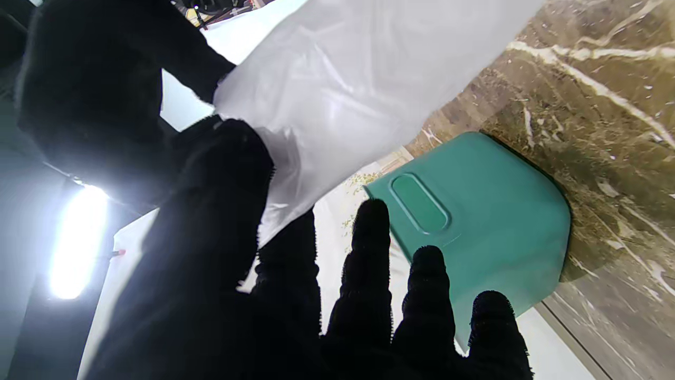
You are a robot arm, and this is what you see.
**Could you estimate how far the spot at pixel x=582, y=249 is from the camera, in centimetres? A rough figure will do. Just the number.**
27

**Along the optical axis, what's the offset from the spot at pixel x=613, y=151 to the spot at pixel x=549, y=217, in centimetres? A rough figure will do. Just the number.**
6

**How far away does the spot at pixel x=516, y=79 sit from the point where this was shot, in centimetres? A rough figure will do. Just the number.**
22

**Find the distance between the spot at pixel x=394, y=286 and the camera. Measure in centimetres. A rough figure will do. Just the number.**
64

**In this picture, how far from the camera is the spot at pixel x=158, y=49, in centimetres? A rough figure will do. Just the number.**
12

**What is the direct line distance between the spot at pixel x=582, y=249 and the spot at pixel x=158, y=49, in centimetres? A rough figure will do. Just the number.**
36

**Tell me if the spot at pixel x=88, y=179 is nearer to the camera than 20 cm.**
yes

